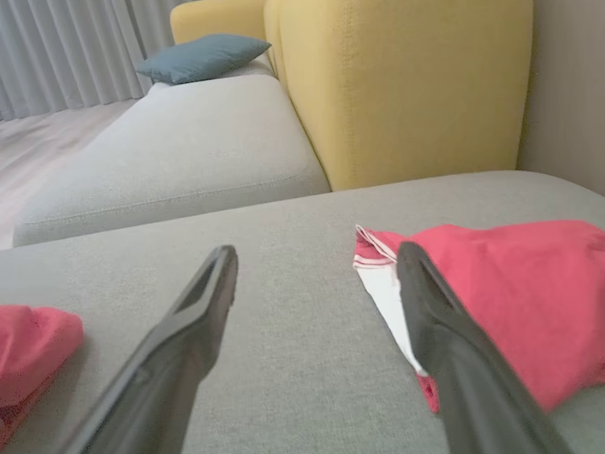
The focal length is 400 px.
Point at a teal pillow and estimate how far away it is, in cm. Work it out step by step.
Pixel: (212, 55)
Endpoints: (146, 76), (262, 40)
Size in the image = √((262 - 146)² + (76 - 40)²) = 121 px
Physical size ≈ 54.0 cm
Distance = focal length · physical size / size in the image = 400 · 54.0 / 121 = 178.5 cm
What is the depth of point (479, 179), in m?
0.524
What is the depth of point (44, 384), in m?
0.270
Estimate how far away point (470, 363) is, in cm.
7.0
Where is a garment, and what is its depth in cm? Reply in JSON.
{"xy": [591, 319], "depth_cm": 23.6}
